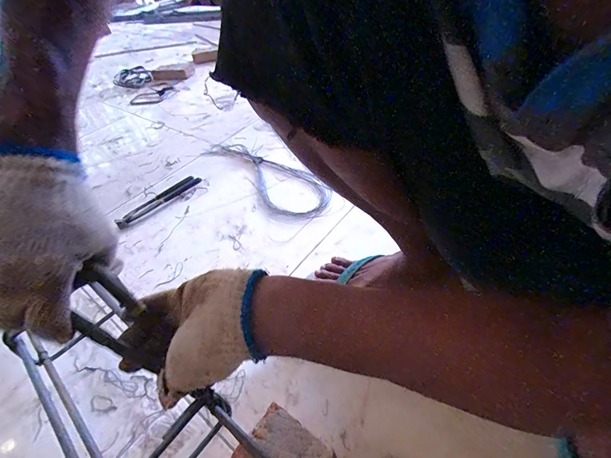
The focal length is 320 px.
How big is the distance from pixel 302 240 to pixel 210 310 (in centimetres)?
42.9

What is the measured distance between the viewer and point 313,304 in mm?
263

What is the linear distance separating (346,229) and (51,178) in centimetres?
50.2

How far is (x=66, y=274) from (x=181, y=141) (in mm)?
840

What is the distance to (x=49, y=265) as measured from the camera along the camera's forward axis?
0.239 m

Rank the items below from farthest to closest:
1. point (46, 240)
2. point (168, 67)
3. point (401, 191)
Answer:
point (168, 67) → point (401, 191) → point (46, 240)

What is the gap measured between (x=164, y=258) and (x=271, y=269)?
0.228 m

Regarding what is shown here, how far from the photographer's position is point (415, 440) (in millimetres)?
394

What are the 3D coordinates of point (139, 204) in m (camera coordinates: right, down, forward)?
(-0.405, -0.059, 0.775)

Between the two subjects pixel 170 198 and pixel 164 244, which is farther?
pixel 170 198

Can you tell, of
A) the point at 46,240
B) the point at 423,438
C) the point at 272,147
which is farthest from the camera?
the point at 272,147

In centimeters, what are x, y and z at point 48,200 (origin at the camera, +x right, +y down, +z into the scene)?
(-20.0, -2.2, 24.6)

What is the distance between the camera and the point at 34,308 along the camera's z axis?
0.237m

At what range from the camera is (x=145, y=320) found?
297 millimetres

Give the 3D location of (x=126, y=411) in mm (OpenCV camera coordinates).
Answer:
(-254, 258, 449)

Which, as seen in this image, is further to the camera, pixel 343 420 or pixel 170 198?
pixel 170 198

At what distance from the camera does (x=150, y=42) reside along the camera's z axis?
191.4 cm

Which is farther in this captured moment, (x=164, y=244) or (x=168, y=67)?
(x=168, y=67)

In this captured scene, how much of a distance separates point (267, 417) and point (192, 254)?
392 mm

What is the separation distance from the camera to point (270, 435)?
1.108ft

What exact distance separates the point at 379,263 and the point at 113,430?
1.472 feet

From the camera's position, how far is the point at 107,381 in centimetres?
47.7

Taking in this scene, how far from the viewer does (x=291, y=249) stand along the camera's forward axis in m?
0.644
